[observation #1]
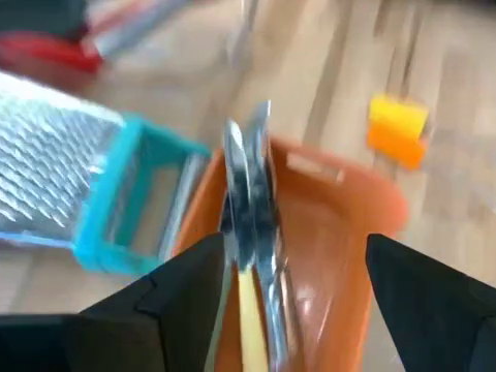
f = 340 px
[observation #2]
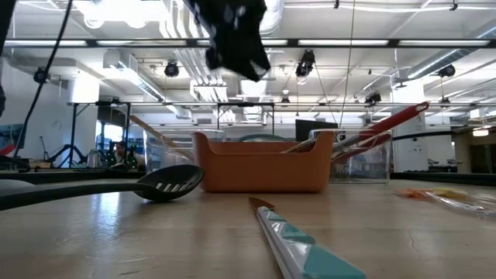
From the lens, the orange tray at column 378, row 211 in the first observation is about two hundred forty-eight millimetres away.
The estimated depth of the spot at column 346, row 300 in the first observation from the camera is two hundred seventy millimetres.
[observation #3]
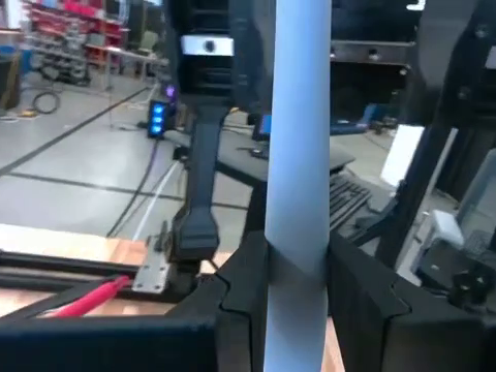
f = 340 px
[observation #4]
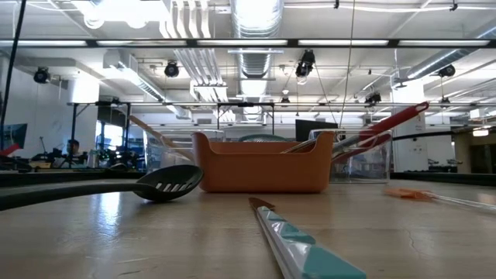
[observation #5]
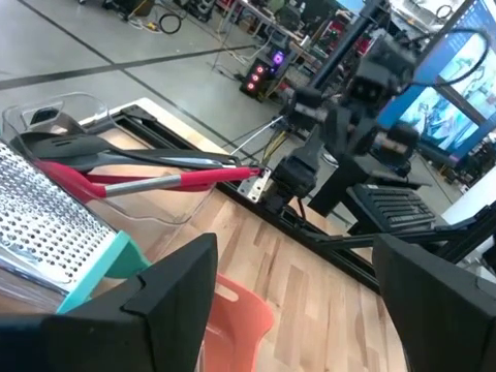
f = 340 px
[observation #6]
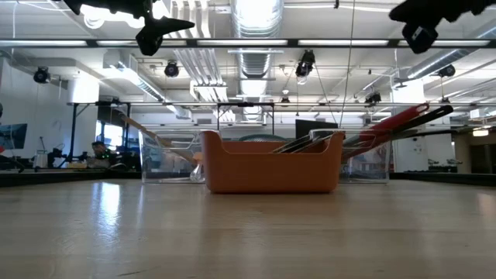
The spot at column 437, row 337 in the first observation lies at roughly sixty-eight millimetres from the camera.
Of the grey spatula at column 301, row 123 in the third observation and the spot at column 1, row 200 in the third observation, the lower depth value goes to the grey spatula at column 301, row 123 in the third observation.
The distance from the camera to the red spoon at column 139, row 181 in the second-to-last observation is four hundred seventy-two millimetres.
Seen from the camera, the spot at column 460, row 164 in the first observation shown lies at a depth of three hundred thirty millimetres.
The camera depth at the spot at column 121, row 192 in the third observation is two thousand eight hundred eleven millimetres.
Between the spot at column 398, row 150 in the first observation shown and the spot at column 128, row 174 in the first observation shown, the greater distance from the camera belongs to the spot at column 398, row 150 in the first observation shown.
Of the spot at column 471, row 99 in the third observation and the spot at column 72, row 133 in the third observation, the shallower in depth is the spot at column 471, row 99 in the third observation.
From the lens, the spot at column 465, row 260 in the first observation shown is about two hundred ninety-five millimetres away.
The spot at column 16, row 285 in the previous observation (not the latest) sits three hundred four millimetres from the camera.
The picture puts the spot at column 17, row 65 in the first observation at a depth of two hundred ninety millimetres.
